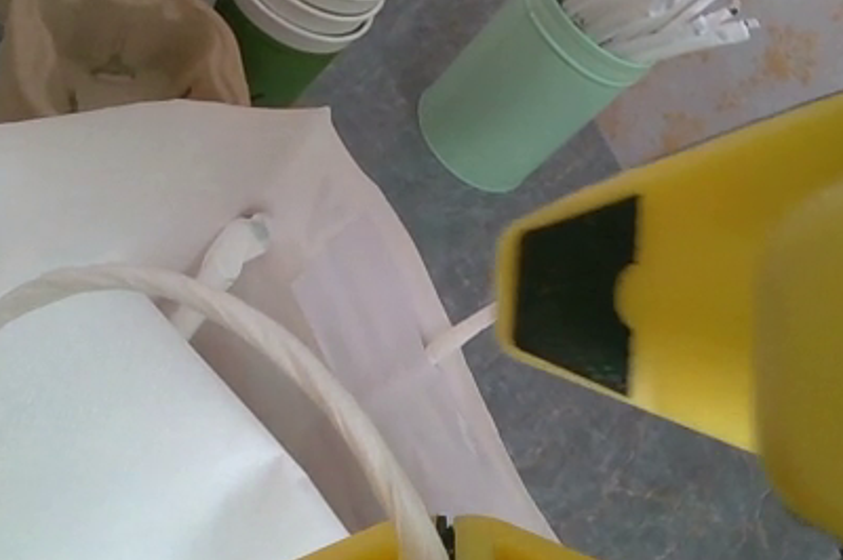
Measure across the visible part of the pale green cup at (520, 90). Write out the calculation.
Actual size ≈ 9.6 cm
Edges: (471, 43), (568, 137)
Size in pixels = sqrt((568 - 471)^2 + (137 - 43)^2) = 135 px
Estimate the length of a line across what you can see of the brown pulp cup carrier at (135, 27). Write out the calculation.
Actual size ≈ 10.4 cm
Edges: (5, 37), (224, 21)
Size in pixels = sqrt((224 - 5)^2 + (37 - 21)^2) = 220 px
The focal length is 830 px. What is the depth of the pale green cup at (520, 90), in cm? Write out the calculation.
Distance = focal length * actual size / size in pixels = 830 * 9.6 / 135 = 59.0 cm
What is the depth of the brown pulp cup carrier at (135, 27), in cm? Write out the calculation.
Distance = focal length * actual size / size in pixels = 830 * 10.4 / 220 = 39.2 cm
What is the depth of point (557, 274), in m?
0.10
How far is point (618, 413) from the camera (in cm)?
60.2
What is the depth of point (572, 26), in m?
0.52
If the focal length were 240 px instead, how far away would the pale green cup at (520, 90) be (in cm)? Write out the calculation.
Distance = focal length * actual size / size in pixels = 240 * 9.6 / 135 = 17.1 cm
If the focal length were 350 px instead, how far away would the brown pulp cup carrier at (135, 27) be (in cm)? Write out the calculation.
Distance = focal length * actual size / size in pixels = 350 * 10.4 / 220 = 16.5 cm
